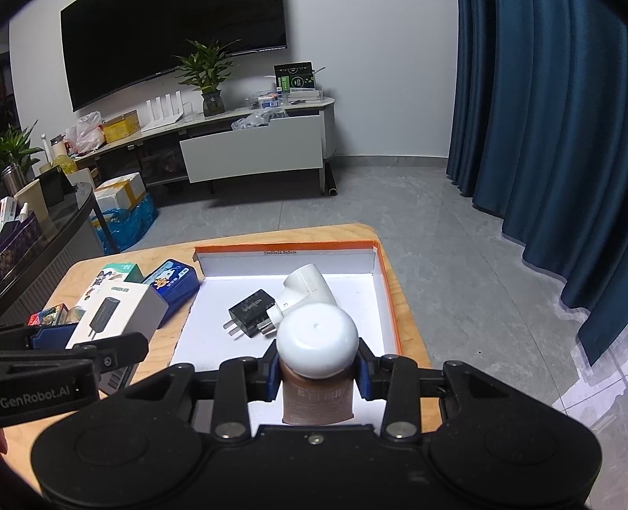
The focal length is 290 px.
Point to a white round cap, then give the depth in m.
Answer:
(317, 341), 0.100 m

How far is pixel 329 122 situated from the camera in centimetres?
123.8

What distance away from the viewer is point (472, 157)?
123.2 cm

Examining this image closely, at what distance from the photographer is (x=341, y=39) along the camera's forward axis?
1.163 m

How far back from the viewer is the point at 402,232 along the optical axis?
3.763ft

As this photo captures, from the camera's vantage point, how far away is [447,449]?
0.047 meters

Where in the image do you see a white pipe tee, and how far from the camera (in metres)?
(308, 288), 0.284 metres

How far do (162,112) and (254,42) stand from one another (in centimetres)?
64.6

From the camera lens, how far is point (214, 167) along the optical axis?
3.875 ft

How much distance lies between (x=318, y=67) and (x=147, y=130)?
979 mm

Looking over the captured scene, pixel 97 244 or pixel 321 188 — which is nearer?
pixel 97 244

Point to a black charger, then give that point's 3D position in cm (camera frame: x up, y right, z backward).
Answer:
[251,314], at (-4.2, -6.8, -30.5)

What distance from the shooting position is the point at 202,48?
0.982 meters

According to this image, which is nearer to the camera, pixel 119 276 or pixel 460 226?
pixel 119 276

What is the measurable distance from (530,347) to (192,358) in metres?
0.873

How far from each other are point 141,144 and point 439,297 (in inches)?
58.28

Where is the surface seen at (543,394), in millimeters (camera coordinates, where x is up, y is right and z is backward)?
(-323, 613, -562)

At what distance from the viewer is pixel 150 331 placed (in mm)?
170

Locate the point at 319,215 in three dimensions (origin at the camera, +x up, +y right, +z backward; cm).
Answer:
(25.8, 1.5, -126.8)

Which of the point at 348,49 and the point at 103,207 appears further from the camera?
the point at 348,49
